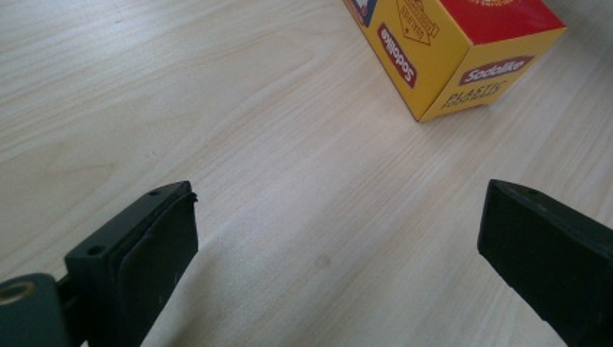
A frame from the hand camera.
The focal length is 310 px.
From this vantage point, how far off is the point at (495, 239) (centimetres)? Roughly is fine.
9 cm

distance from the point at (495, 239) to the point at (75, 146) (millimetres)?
158 mm

